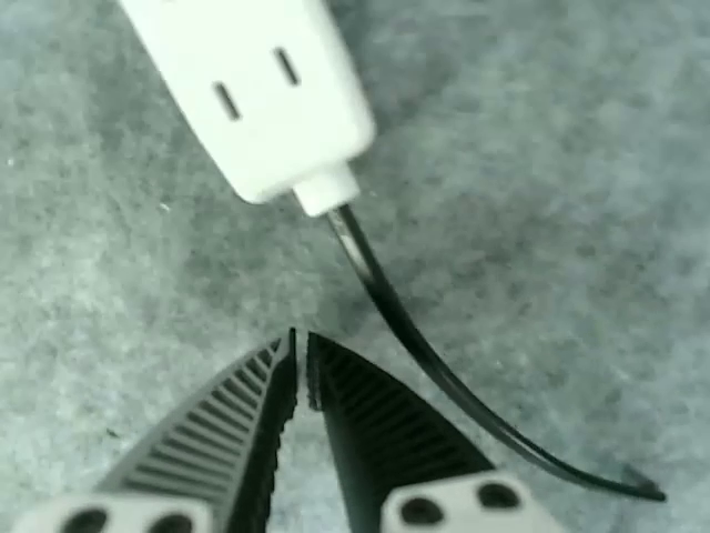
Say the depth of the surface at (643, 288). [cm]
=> approx. 12 cm
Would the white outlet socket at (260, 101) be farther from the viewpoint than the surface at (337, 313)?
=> no
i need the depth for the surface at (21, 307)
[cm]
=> approx. 13 cm
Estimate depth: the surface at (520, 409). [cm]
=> approx. 13 cm
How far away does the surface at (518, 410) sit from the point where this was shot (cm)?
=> approx. 13 cm
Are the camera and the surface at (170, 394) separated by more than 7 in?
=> no
